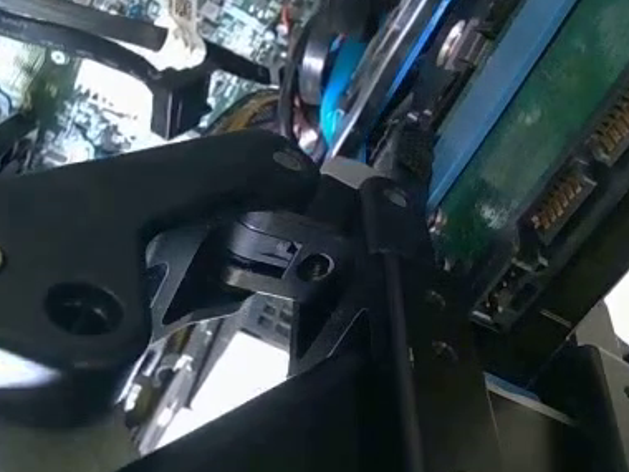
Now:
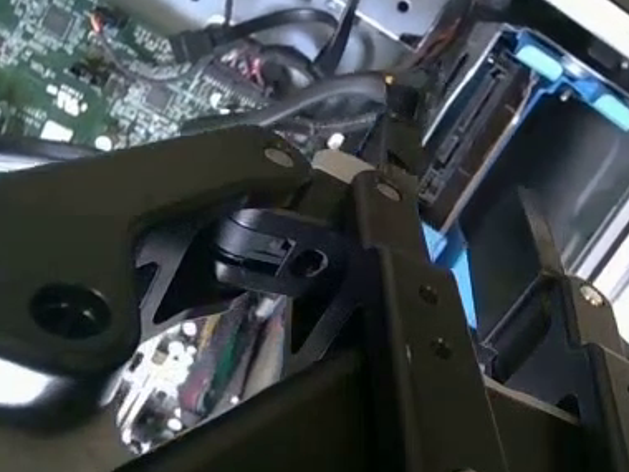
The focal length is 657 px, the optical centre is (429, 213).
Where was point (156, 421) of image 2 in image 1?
hidden
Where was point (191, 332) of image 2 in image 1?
hidden
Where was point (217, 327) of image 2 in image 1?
hidden
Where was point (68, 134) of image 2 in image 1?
out of view
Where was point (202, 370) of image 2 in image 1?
hidden
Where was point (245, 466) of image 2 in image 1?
on the gripper
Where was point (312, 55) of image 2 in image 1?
out of view
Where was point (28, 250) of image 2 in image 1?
on the gripper
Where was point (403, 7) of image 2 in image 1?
out of view
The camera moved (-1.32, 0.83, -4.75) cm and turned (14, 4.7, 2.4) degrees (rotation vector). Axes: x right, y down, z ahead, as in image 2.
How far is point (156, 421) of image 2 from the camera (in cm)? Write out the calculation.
Same point in image 1: hidden, so can't triangulate
Estimated depth ≈ 38.7 cm
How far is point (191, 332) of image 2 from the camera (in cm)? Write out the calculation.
Same point in image 1: hidden, so can't triangulate
Estimated depth ≈ 37.5 cm
